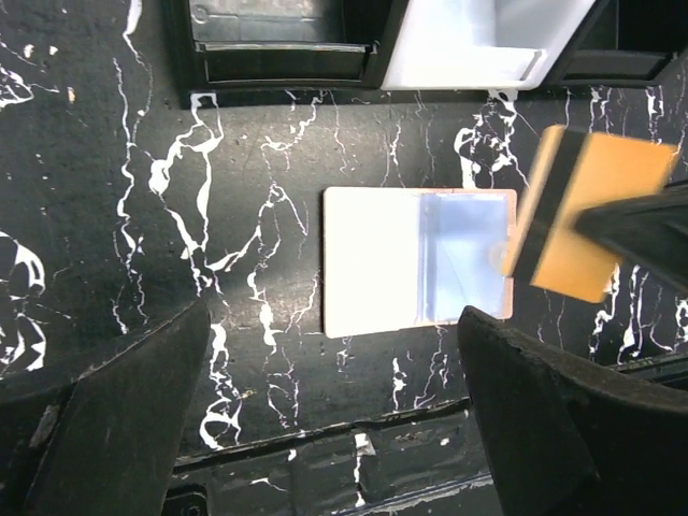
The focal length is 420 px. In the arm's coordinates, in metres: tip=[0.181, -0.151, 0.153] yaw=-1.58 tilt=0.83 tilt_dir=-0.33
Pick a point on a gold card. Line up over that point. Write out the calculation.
Gold card: at (590, 183)
Going straight down, the gripper lands at: (265, 269)
Offset right in the picture ≈ 0.136 m
Offset up in the picture ≈ 0.051 m
Picture right, in the arm's axes = (cos(yaw), sin(yaw)) = (cos(-1.58), sin(-1.58)) = (-0.009, -1.000)
Picture up, in the arm's axes = (-sin(yaw), cos(yaw)) = (1.000, -0.009)
Move = offset right · picture right + offset up · picture up = 0.136 · (-0.009, -1.000) + 0.051 · (1.000, -0.009) = (0.050, -0.136) m
Goal = tip + move = (0.181, -0.151) + (0.050, -0.136) = (0.231, -0.287) m
Distance to move = √(0.050² + (-0.136)²) = 0.145 m
Lined up to begin with (within 0.02 m)? 0.145 ≥ 0.02, so no
